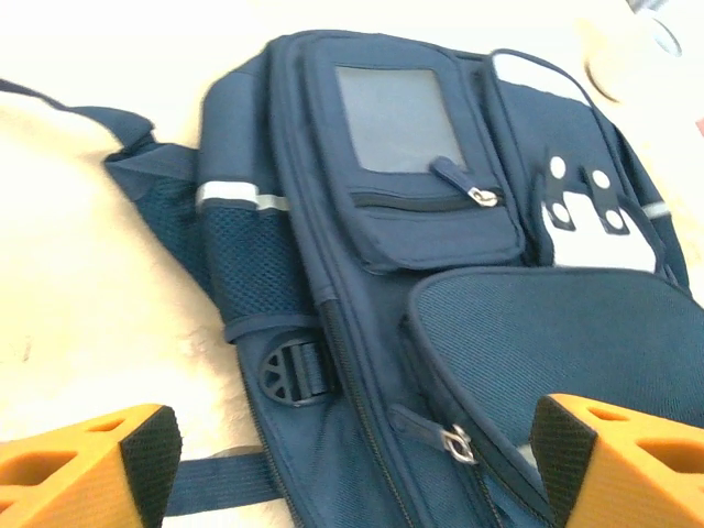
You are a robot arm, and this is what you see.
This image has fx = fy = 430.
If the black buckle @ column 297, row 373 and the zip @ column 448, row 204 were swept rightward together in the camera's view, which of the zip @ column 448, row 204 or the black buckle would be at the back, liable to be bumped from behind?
the black buckle
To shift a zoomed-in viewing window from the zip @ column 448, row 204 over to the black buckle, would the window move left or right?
left
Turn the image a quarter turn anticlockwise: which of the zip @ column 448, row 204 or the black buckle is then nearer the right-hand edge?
the black buckle
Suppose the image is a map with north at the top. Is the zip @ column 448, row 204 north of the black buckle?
yes
